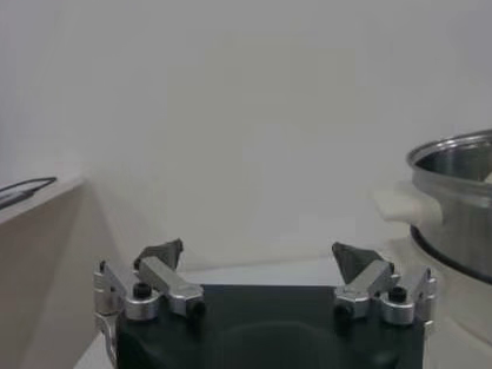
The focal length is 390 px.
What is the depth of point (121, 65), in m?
0.68
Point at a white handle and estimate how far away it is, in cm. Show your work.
Position in the image: (405, 205)
Edge pixels: (372, 196), (440, 209)
Size in pixels = sqrt((440 - 372)^2 + (209 - 196)^2) = 69 px
True size ≈ 6.1 cm
Depth = focal length * true size / size in pixels = 390 * 6.1 / 69 = 34.5 cm
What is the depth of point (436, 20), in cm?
61.3
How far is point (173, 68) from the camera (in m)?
0.67
